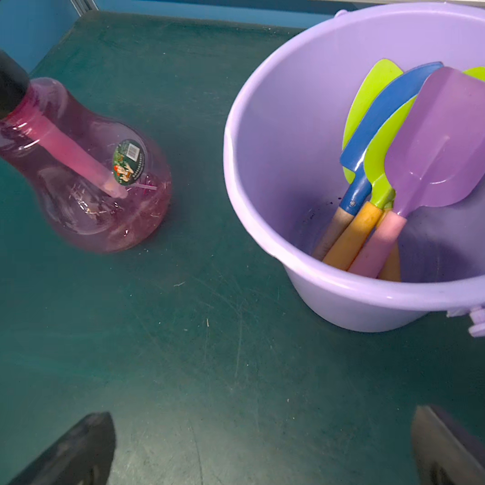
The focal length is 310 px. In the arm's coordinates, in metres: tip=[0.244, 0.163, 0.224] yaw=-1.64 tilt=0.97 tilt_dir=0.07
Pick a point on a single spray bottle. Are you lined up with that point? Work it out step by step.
Single spray bottle: at (94, 190)
Spot straight below the gripper: (302, 440)
Error right in the picture ≈ -0.191 m
Error up in the picture ≈ 0.211 m
Picture right, in the arm's axes = (cos(yaw), sin(yaw)) = (cos(-1.64), sin(-1.64)) = (-0.069, -0.998)
Picture up, in the arm's axes = (-sin(yaw), cos(yaw)) = (0.998, -0.069)
Move = error right × picture right + error up × picture up = -0.191 × (-0.069, -0.998) + 0.211 × (0.998, -0.069) = (0.224, 0.176) m
New position = tip + move = (0.244, 0.163) + (0.224, 0.176) = (0.468, 0.339) m
Length of the move = √(0.224² + 0.176²) = 0.285 m
Lined up (within 0.02 m)? 0.285 ≥ 0.02, so no
